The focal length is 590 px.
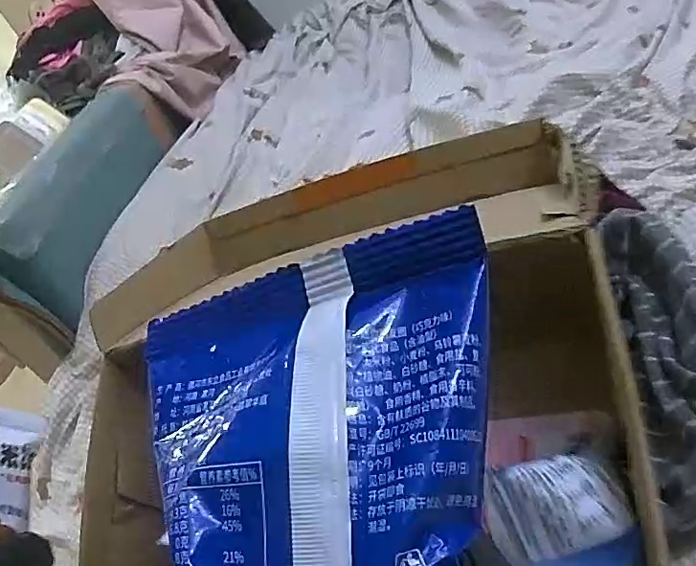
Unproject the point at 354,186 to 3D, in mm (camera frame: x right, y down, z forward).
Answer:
(5, -75, 452)

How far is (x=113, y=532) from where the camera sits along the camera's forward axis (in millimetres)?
293

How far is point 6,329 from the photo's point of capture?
3.137 feet

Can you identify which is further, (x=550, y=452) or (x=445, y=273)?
(x=550, y=452)

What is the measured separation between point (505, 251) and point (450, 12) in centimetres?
89.7

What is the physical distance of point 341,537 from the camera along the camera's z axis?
84 millimetres

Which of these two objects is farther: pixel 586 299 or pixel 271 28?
pixel 271 28

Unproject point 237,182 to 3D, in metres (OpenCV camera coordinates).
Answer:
(-0.146, -0.138, 0.778)

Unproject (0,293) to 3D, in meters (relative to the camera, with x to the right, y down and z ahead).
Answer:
(-0.376, -0.004, 0.564)

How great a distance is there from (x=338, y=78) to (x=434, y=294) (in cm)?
95.2

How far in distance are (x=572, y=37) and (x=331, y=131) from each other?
357 millimetres

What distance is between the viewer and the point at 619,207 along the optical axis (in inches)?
14.38

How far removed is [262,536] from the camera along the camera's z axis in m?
0.086

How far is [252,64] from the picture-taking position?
113.2cm

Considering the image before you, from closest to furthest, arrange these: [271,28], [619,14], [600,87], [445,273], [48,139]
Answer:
[445,273], [600,87], [619,14], [48,139], [271,28]

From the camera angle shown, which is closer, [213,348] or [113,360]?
[213,348]

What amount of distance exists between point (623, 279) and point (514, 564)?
19.1cm

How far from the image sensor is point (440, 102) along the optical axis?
2.166 ft

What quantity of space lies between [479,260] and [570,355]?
0.784 feet

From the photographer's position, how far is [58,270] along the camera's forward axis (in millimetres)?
618

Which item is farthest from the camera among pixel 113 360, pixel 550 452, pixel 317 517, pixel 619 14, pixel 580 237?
pixel 619 14

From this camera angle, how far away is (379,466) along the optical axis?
90 millimetres

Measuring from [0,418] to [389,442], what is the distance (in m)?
0.162
